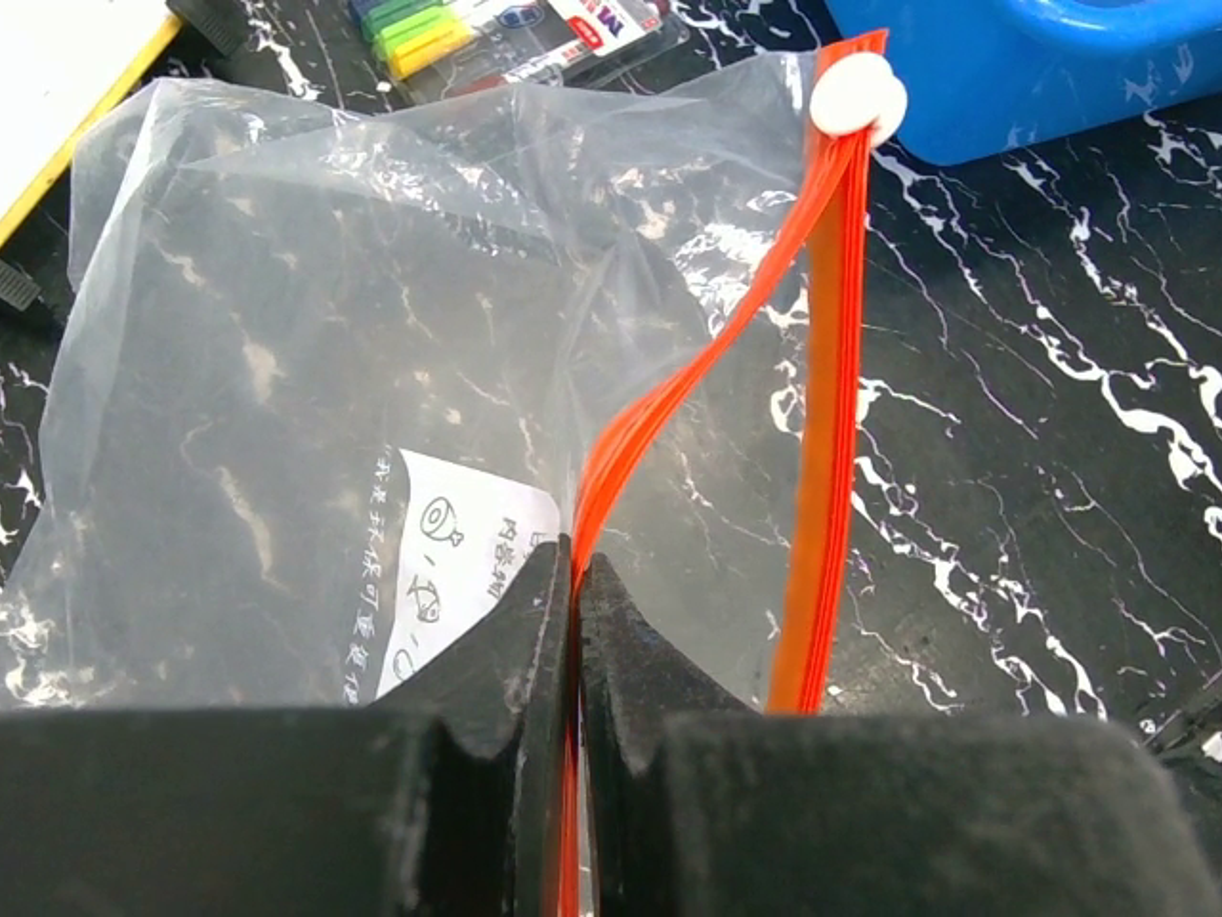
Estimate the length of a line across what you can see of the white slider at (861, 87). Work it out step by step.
Real size: about 1.5 cm
Endpoints: (849, 134), (871, 55)
Size in pixels = sqrt((871 - 849)^2 + (134 - 55)^2) = 82 px
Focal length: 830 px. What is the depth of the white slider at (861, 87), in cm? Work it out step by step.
Distance = focal length * real size / size in pixels = 830 * 1.5 / 82 = 15.2 cm
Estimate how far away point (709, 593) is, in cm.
34.5
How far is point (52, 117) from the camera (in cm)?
33.4
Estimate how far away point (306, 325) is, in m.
0.361
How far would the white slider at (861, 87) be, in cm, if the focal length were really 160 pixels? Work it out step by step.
Distance = focal length * real size / size in pixels = 160 * 1.5 / 82 = 2.9 cm
